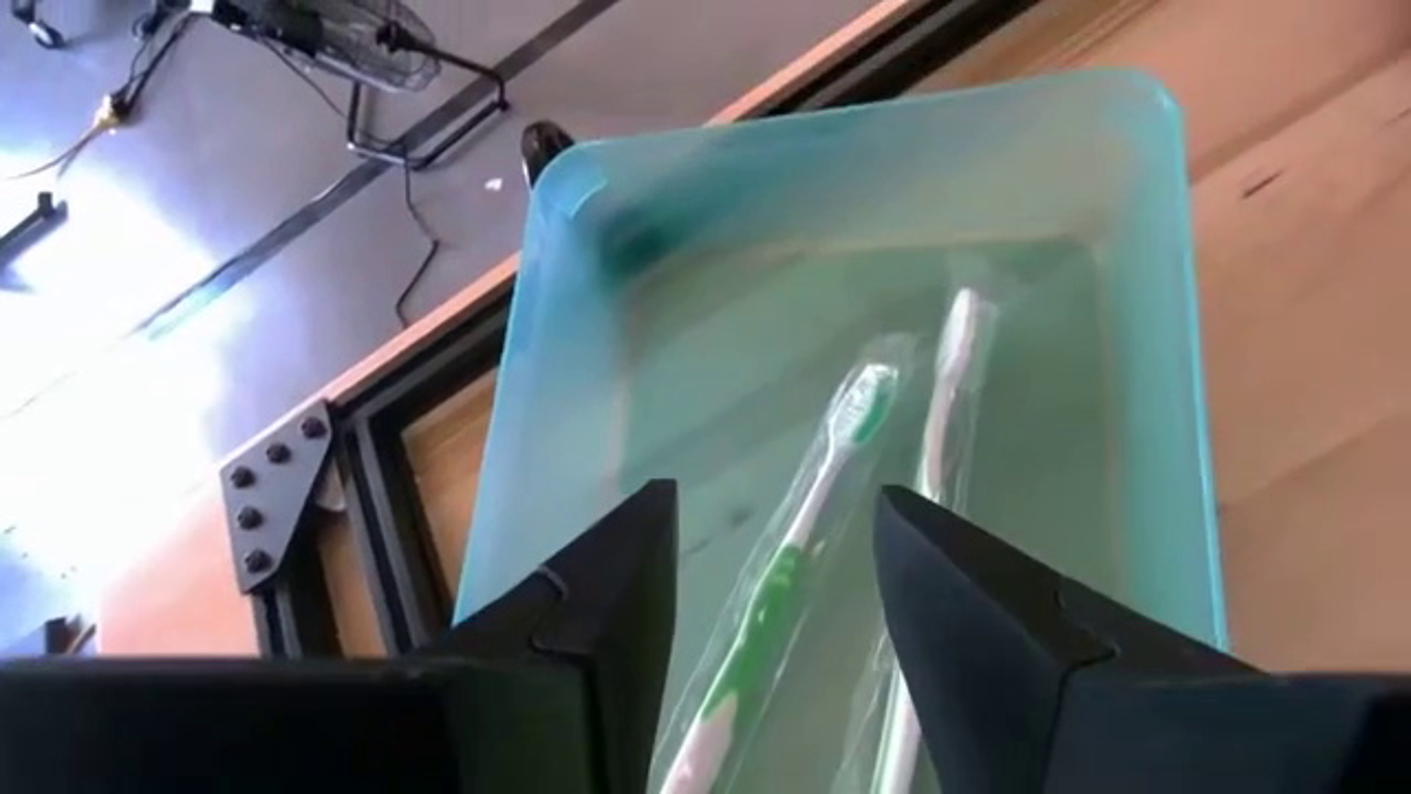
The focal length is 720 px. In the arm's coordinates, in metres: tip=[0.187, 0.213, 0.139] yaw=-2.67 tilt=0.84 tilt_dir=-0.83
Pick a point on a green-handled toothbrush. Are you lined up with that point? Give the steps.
Green-handled toothbrush: at (799, 541)
Going straight down, the gripper lands at: (864, 636)
Gap right in the picture ≈ -0.018 m
Gap up in the picture ≈ 0.029 m
Picture right, in the arm's axes = (cos(yaw), sin(yaw)) = (cos(-2.67), sin(-2.67)) = (-0.891, -0.454)
Picture up, in the arm's axes = (-sin(yaw), cos(yaw)) = (0.454, -0.891)
Move = gap right × picture right + gap up × picture up = -0.018 × (-0.891, -0.454) + 0.029 × (0.454, -0.891) = (0.029, -0.018) m
Target = tip + move = (0.187, 0.213) + (0.029, -0.018) = (0.216, 0.195) m
Length of the move = √(0.029² + (-0.018)²) = 0.034 m
Lined up (within 0.02 m)? 0.034 ≥ 0.02, so no
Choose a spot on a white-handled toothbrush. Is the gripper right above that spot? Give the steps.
White-handled toothbrush: at (938, 477)
Going straight down, the gripper lands at: (864, 636)
Gap right in the picture ≈ 0.028 m
Gap up in the picture ≈ 0.045 m
Picture right, in the arm's axes = (cos(yaw), sin(yaw)) = (cos(-2.67), sin(-2.67)) = (-0.891, -0.454)
Picture up, in the arm's axes = (-sin(yaw), cos(yaw)) = (0.454, -0.891)
Move = gap right × picture right + gap up × picture up = 0.028 × (-0.891, -0.454) + 0.045 × (0.454, -0.891) = (-0.005, -0.053) m
Target = tip + move = (0.187, 0.213) + (-0.005, -0.053) = (0.182, 0.160) m
Length of the move = √((-0.005)² + (-0.053)²) = 0.053 m
Lined up (within 0.02 m)? 0.053 ≥ 0.02, so no
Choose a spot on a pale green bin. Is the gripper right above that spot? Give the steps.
Pale green bin: at (552, 442)
Going straight down, the gripper lands at: (864, 636)
Gap right in the picture ≈ -0.103 m
Gap up in the picture ≈ 0.069 m
Picture right, in the arm's axes = (cos(yaw), sin(yaw)) = (cos(-2.67), sin(-2.67)) = (-0.891, -0.454)
Picture up, in the arm's axes = (-sin(yaw), cos(yaw)) = (0.454, -0.891)
Move = gap right × picture right + gap up × picture up = -0.103 × (-0.891, -0.454) + 0.069 × (0.454, -0.891) = (0.123, -0.015) m
Target = tip + move = (0.187, 0.213) + (0.123, -0.015) = (0.310, 0.198) m
Length of the move = √(0.123² + (-0.015)²) = 0.124 m
Lined up (within 0.02 m)? 0.124 ≥ 0.02, so no
